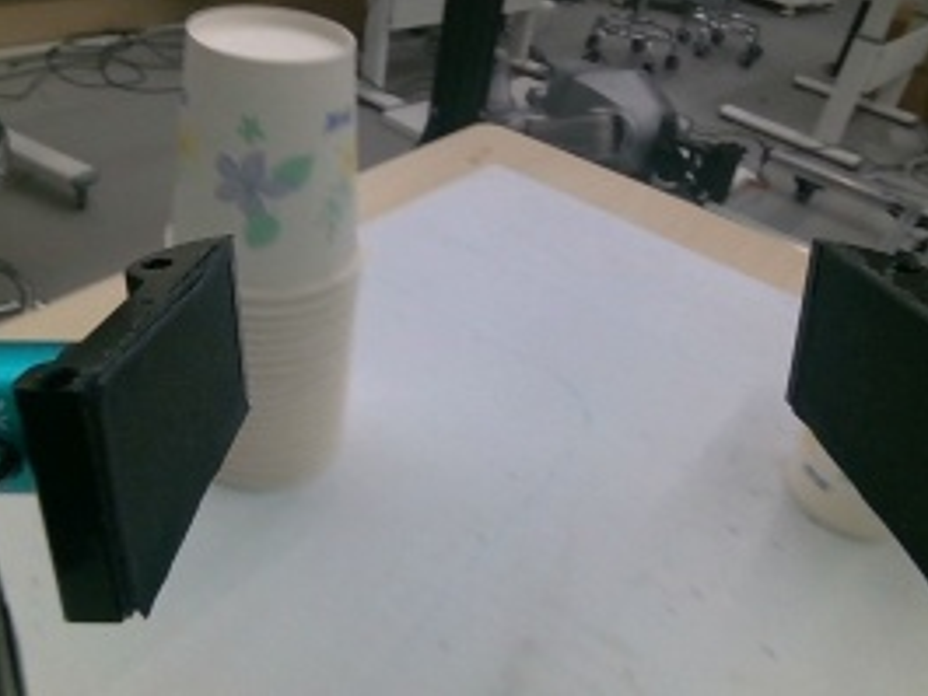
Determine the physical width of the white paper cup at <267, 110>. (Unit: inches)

2.2 in

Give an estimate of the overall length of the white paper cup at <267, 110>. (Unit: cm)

9.7 cm

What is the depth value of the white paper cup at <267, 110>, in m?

0.230 m

